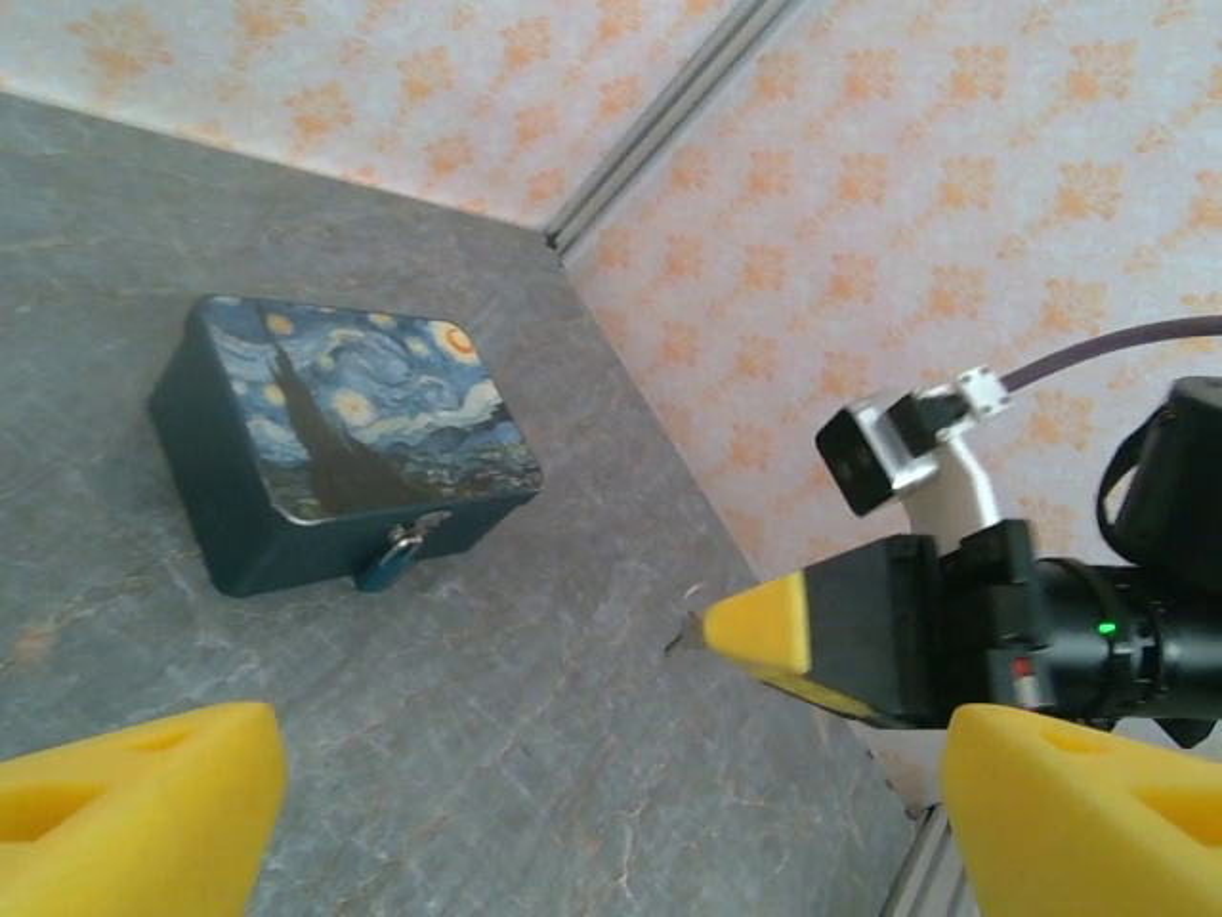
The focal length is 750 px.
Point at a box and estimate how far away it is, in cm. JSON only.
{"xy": [354, 428], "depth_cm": 36.8}
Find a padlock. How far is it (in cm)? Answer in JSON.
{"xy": [396, 556], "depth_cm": 39.7}
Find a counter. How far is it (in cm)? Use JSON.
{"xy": [115, 631], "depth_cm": 31.3}
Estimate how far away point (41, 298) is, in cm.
37.8
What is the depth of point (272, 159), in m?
0.600
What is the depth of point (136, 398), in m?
0.382
